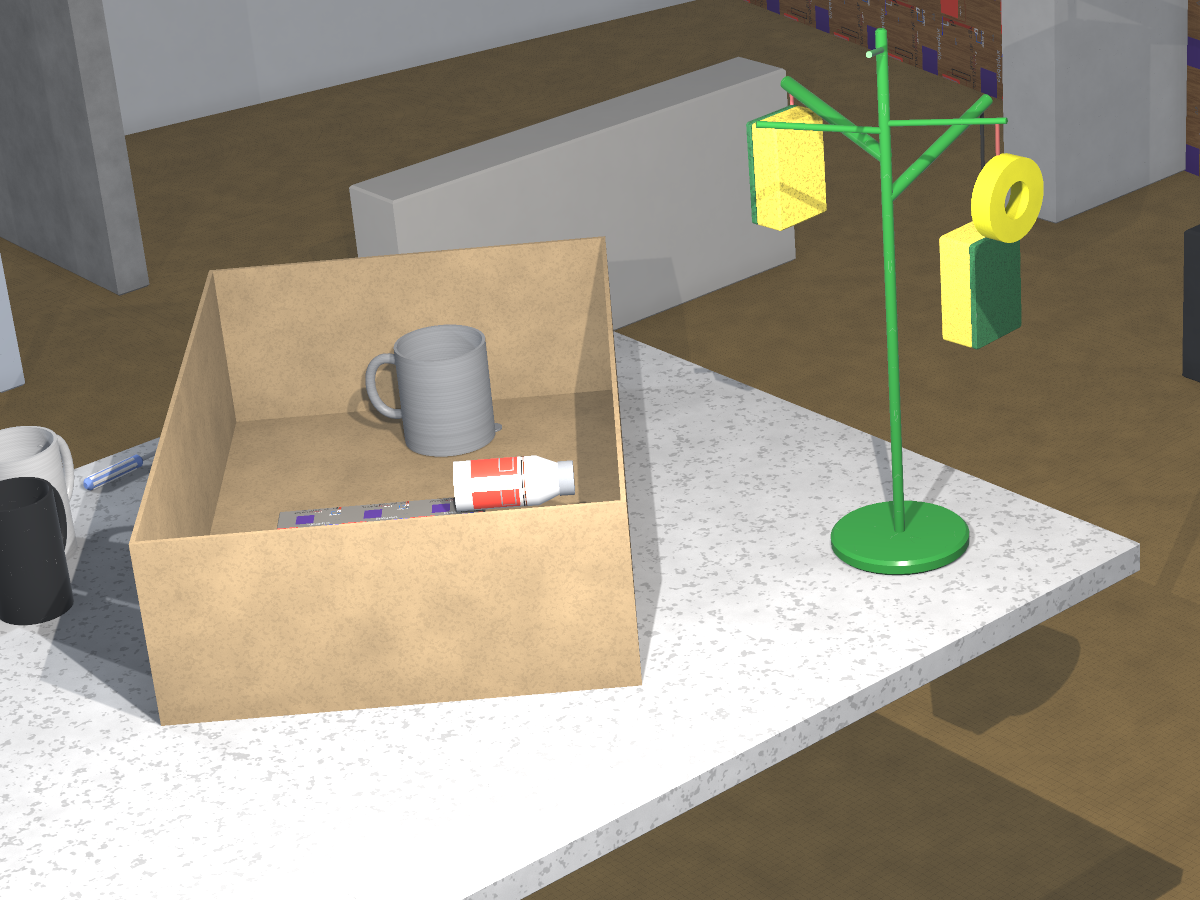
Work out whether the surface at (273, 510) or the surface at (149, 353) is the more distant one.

The surface at (149, 353)

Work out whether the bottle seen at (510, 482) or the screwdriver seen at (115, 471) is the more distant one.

The screwdriver

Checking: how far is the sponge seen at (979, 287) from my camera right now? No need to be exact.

229 cm

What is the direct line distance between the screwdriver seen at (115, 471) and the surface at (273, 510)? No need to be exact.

20 cm

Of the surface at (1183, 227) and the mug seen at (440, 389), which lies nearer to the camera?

The mug seen at (440, 389)

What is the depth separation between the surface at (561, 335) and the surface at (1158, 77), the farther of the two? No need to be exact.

216 cm

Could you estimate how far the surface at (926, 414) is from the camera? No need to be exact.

411 cm

